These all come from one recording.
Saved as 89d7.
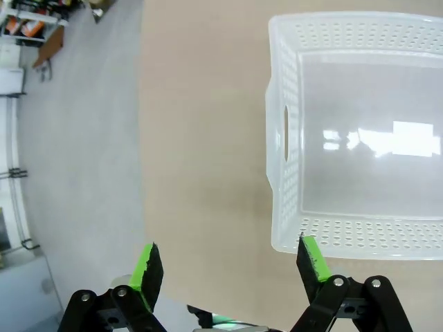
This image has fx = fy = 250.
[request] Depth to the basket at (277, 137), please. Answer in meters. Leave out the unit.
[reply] 0.207
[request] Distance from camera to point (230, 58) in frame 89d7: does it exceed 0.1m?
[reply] Yes.
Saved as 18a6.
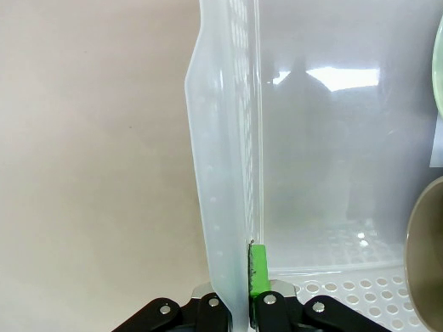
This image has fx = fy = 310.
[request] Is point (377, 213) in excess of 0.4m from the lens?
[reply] No.
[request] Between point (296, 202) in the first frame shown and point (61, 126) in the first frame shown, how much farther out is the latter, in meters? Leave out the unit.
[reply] 1.655
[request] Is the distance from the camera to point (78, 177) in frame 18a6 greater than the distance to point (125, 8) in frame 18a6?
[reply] Yes.
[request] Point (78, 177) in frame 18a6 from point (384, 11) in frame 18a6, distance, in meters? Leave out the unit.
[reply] 0.213
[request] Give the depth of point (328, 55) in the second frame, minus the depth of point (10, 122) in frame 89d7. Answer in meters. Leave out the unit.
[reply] -2.209
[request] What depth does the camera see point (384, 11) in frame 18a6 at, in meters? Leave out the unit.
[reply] 0.132
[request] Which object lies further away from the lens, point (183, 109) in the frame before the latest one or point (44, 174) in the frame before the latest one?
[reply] point (44, 174) in the frame before the latest one
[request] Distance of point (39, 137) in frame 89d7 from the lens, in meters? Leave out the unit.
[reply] 2.180
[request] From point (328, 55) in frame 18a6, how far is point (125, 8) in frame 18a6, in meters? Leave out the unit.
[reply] 0.112
